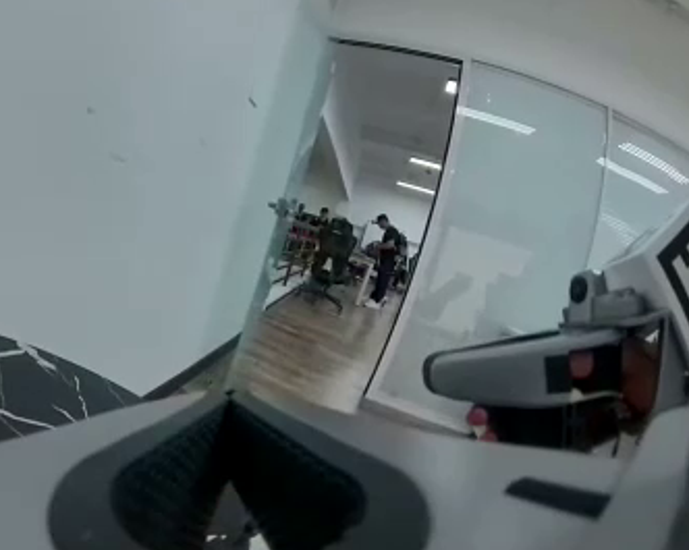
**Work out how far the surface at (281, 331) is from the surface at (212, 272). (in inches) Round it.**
59 inches

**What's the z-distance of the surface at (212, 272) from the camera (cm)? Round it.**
125 centimetres

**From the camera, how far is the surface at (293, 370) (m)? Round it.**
2.08 metres

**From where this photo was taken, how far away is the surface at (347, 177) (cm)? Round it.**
377 centimetres

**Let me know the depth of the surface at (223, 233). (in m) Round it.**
1.22 metres

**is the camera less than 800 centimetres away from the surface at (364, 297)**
yes

